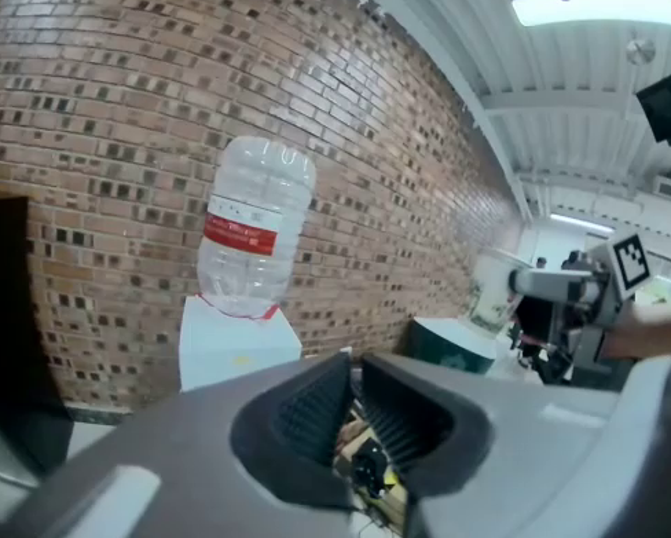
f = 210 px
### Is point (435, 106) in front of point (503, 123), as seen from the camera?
yep

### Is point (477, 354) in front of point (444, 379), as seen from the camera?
nope

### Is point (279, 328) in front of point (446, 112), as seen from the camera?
yep

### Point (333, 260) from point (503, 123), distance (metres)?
2.564 metres

